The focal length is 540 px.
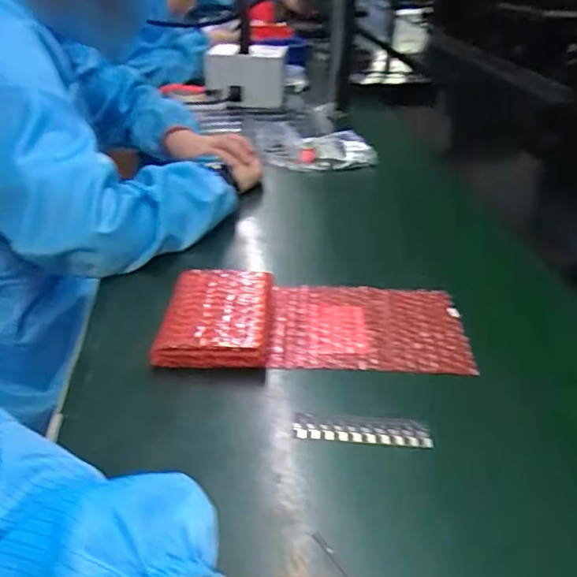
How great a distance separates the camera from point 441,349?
461 mm

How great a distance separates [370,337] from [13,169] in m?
0.371

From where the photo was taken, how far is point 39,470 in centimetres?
28.2

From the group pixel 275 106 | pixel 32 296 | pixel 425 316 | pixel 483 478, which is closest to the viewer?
pixel 483 478

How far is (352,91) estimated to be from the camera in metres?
1.263

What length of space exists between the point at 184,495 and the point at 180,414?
13.5 centimetres

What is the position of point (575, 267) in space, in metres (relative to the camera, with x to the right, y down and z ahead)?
(0.409, -0.030, 0.773)

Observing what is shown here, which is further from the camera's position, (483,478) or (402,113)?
(402,113)

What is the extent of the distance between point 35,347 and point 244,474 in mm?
464

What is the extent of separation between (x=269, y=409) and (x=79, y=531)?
0.192 m

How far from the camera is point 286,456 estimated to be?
14.99 inches

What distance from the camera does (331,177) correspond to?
0.817 m

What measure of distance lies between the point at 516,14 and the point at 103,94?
4.037 ft

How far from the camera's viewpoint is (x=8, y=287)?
2.271ft

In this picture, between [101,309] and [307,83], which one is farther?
[307,83]

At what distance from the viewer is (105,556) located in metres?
0.230

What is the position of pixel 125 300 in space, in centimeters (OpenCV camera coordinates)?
(-16.3, 1.2, 54.2)

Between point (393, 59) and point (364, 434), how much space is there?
154.0 cm

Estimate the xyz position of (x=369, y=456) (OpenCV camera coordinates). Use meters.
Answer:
(0.057, 0.119, 0.384)

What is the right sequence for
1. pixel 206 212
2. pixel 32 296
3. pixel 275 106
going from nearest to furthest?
pixel 206 212 → pixel 32 296 → pixel 275 106

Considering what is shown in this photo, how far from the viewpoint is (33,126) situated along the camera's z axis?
1.678ft

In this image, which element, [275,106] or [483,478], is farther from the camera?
[275,106]

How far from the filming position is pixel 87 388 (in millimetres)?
429
